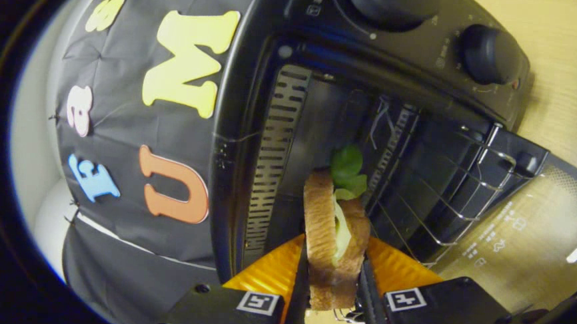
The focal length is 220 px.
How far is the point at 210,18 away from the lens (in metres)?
0.470

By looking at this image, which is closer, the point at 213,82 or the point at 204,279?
the point at 213,82

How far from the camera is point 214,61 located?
20.68 inches

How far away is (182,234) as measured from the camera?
0.726 metres

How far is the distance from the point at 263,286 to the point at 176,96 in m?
0.663

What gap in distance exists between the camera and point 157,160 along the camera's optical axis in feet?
2.113

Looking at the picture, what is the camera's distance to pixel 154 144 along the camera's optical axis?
0.628m

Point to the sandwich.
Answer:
[334,240]

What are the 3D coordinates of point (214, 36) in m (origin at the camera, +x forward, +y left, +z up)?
(0.495, 0.242, 0.408)

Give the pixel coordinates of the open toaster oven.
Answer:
(366,128)

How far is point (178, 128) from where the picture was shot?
604 millimetres

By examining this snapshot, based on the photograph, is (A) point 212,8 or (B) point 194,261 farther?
(B) point 194,261

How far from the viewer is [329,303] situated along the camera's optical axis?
0.103 m

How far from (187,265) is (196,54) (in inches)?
36.59

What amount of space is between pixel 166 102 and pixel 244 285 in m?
0.683

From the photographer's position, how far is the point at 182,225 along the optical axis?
714mm

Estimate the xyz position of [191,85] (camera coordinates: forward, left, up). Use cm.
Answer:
(55.6, 30.2, 25.0)

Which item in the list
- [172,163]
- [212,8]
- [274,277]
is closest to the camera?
[274,277]

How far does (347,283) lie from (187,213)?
73.2cm
